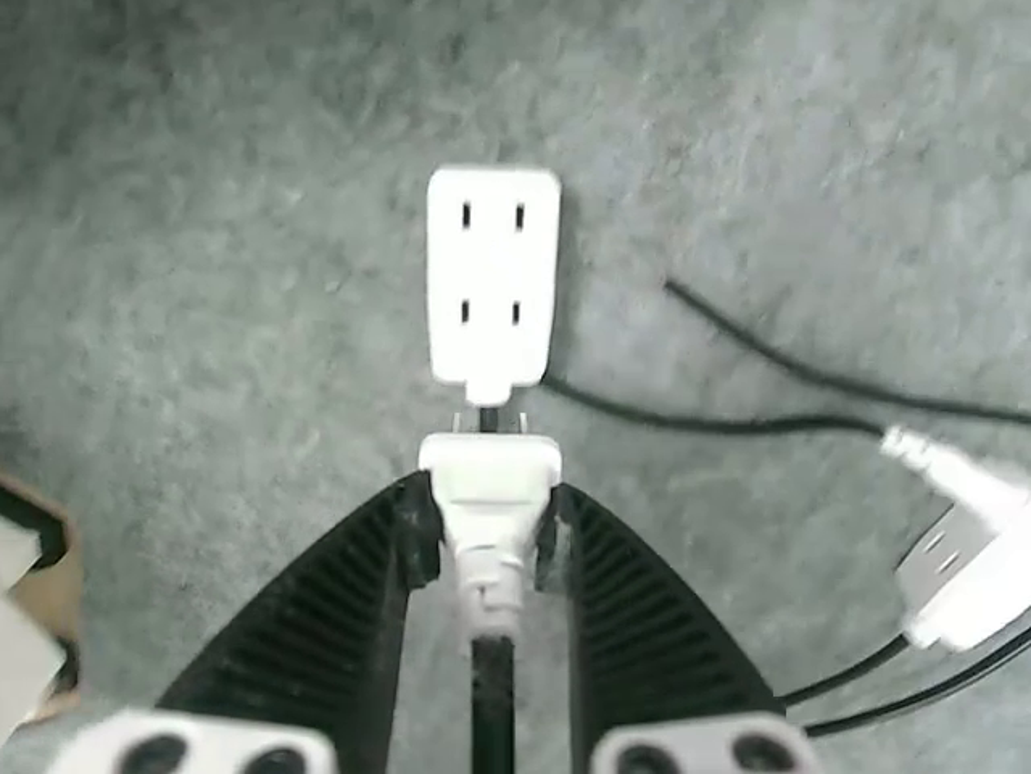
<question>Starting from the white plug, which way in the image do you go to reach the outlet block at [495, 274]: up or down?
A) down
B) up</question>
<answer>B</answer>
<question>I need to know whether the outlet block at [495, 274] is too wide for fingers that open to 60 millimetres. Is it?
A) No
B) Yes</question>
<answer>A</answer>
